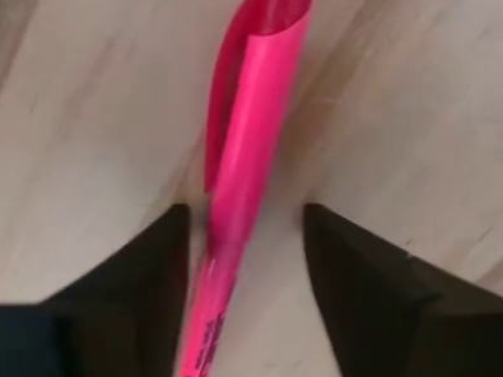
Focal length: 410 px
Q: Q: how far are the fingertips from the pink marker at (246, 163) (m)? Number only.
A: 0.022
